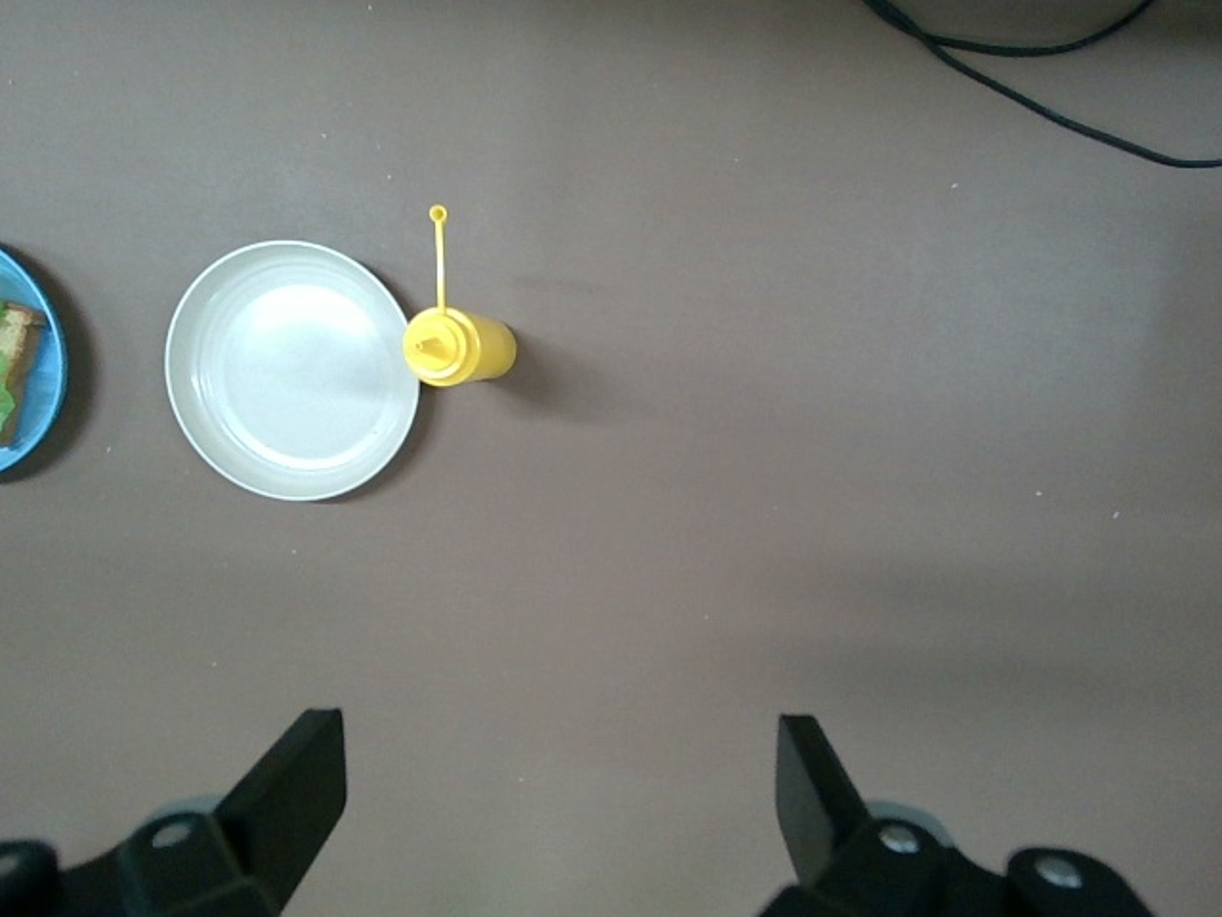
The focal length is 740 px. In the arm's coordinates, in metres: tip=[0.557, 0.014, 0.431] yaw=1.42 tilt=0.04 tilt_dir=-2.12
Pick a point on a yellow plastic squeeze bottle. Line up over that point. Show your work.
Yellow plastic squeeze bottle: pixel (451, 344)
Going straight down, the gripper lands at: (614, 482)
Offset right in the picture ≈ -0.091 m
Offset up in the picture ≈ 0.101 m
Picture right, in the arm's axes = (cos(yaw), sin(yaw)) = (cos(1.42), sin(1.42)) = (0.150, 0.989)
Picture up, in the arm's axes = (-sin(yaw), cos(yaw)) = (-0.989, 0.150)
Move = offset right × picture right + offset up × picture up = -0.091 × (0.150, 0.989) + 0.101 × (-0.989, 0.150) = (-0.114, -0.075) m
Target = tip + move = (0.557, 0.014) + (-0.114, -0.075) = (0.443, -0.061) m
Length of the move = √((-0.114)² + (-0.075)²) = 0.136 m
Lined up already (within 0.02 m)? 0.136 ≥ 0.02, so no
